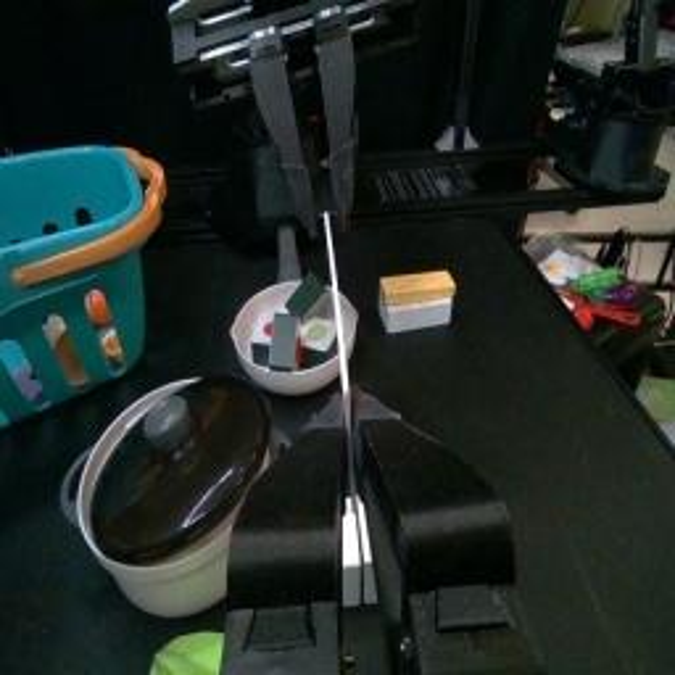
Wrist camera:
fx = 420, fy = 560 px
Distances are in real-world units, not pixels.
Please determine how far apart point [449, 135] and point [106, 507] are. Roughly 657 mm.
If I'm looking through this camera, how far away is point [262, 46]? Roughly 206 mm.
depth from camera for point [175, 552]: Roughly 224 mm.
